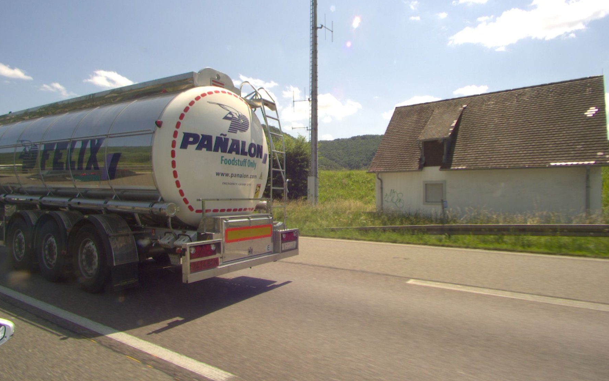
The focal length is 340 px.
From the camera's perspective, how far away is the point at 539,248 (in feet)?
29.4

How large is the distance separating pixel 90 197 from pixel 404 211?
50.8ft

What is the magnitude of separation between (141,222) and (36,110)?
4468mm

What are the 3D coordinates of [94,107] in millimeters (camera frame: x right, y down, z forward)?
(-3919, -1483, 6431)

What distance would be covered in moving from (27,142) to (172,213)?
4.81 metres

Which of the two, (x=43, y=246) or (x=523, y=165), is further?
(x=523, y=165)

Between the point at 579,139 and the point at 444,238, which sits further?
the point at 579,139

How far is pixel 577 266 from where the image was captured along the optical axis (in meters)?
7.21

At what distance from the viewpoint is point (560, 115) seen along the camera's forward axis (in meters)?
15.4

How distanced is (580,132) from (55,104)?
18.6 meters

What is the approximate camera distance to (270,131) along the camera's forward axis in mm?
5611

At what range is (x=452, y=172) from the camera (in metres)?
16.8

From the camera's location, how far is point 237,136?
16.0 feet

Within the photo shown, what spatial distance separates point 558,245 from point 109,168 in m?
10.5

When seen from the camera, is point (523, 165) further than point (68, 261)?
Yes

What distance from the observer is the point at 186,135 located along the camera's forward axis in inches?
176

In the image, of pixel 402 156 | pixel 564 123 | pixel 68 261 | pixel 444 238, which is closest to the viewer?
pixel 68 261

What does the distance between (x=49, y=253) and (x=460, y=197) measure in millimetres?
16184

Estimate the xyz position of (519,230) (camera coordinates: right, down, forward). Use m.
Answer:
(6.11, 1.09, 9.43)

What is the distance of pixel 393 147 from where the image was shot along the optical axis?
19702 millimetres

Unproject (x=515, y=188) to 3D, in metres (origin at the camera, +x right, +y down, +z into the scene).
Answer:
(9.59, -0.06, 15.13)

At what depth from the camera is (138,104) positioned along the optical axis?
5.36 m

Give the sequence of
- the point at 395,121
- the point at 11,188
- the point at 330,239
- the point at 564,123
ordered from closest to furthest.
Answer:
1. the point at 11,188
2. the point at 330,239
3. the point at 564,123
4. the point at 395,121
